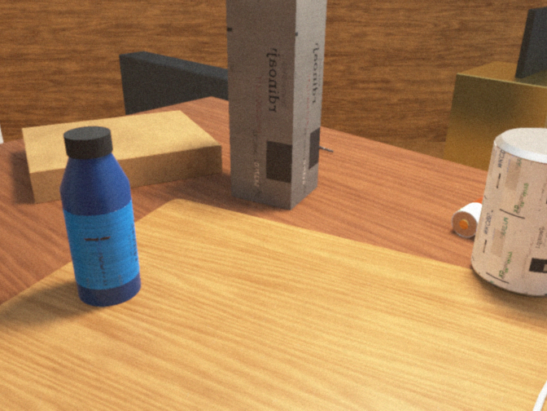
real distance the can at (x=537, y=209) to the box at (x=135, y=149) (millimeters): 404
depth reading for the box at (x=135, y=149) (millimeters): 582
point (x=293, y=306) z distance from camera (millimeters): 381
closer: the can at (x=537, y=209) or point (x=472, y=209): can at (x=537, y=209)
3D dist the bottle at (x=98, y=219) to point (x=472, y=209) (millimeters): 320
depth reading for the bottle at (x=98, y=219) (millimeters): 348
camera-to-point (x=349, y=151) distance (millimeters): 688
